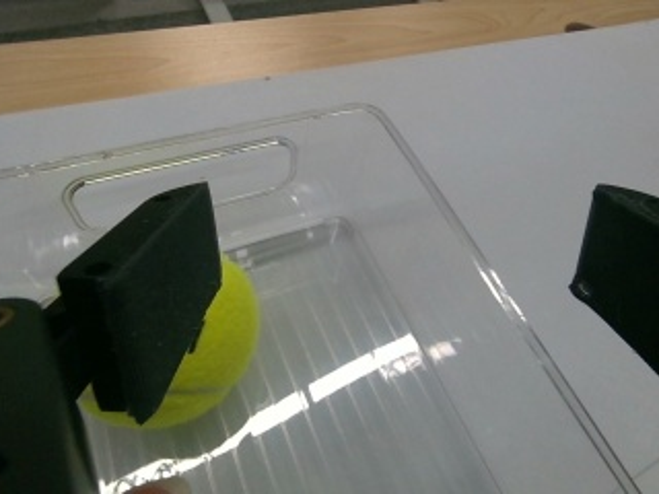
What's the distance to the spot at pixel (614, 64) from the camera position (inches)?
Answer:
14.6
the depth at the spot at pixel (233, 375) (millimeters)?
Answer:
155
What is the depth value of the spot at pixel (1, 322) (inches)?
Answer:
2.7
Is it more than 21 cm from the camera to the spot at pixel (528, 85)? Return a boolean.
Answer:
true
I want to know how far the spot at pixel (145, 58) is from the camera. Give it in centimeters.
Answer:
34.3
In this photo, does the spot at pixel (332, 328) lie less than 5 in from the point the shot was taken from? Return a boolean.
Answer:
false
